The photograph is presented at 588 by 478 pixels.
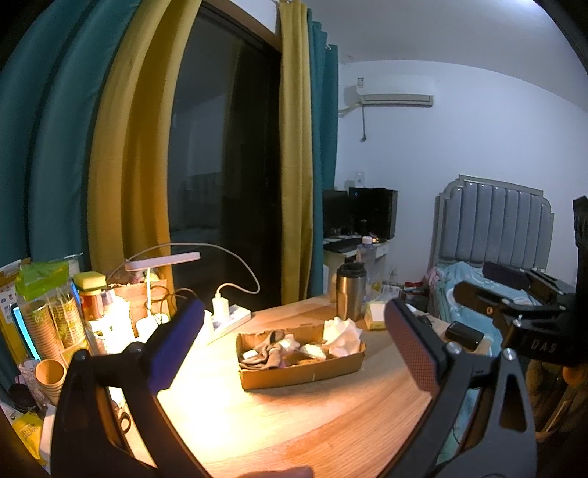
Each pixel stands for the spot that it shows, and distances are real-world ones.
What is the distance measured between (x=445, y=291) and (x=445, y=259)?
0.755 m

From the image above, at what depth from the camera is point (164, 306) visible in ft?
1.675

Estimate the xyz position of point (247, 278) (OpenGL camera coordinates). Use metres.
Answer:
(-0.259, -0.231, -1.260)

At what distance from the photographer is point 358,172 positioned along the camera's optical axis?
83.24 inches

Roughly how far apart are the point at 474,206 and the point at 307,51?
6.407 feet

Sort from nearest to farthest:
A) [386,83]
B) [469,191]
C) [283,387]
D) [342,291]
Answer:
[283,387] → [342,291] → [469,191] → [386,83]

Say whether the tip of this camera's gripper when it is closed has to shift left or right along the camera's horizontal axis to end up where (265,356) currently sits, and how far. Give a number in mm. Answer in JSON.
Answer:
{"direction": "left", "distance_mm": 53}

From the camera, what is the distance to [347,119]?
217.2 cm

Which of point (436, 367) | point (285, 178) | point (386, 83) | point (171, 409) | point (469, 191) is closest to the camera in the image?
point (436, 367)

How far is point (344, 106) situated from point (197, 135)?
6.005 ft

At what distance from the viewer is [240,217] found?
1236 millimetres

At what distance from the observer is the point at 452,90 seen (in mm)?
1522

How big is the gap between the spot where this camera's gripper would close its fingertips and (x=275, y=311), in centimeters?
61.1

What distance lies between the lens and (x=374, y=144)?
2082 mm

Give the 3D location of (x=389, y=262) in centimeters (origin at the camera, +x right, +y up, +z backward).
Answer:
(100.7, -25.8, -217.9)

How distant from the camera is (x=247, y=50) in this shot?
3.514ft

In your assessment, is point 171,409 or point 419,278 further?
point 419,278

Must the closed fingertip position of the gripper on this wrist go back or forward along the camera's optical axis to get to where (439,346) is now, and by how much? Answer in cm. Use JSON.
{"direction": "back", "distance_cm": 6.1}

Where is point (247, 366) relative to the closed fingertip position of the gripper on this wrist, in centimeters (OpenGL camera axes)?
(-8.5, -20.6, -23.7)

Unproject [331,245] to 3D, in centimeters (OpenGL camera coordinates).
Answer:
(27.1, -5.0, -153.6)

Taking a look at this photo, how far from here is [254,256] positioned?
1314mm

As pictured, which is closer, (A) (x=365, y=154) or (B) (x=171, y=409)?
(B) (x=171, y=409)

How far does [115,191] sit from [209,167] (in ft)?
2.069

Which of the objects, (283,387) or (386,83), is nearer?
(283,387)

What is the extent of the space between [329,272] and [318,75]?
1.514 meters

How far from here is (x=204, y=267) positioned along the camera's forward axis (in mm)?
998

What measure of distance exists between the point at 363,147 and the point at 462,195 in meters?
1.136
